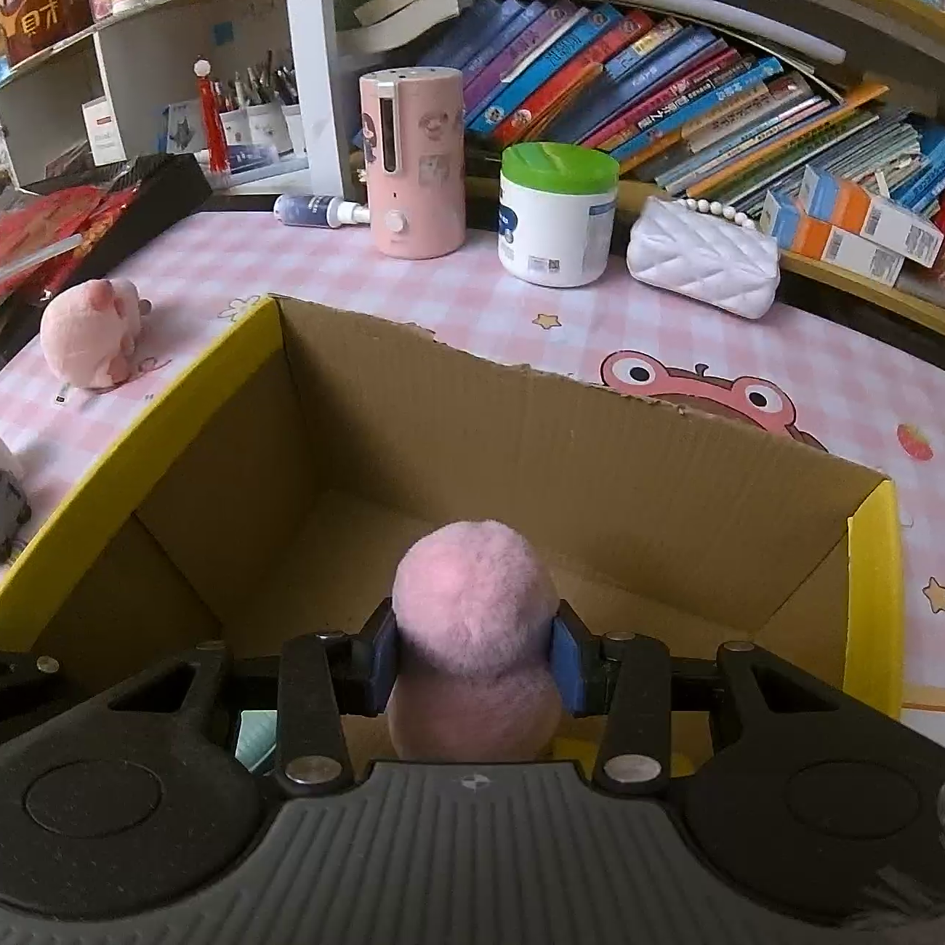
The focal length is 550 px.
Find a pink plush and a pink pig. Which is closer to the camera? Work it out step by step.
Pink plush: pixel (474, 604), depth ~ 11.1 cm
Pink pig: pixel (92, 342), depth ~ 32.5 cm
Comparison: 11.1 < 32.5
Closer to the camera: pink plush
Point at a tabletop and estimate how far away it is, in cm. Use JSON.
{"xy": [216, 248], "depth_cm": 49.7}
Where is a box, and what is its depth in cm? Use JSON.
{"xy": [216, 350], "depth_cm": 18.3}
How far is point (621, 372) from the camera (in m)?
0.36
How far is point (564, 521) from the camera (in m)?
0.23
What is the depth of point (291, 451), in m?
0.25
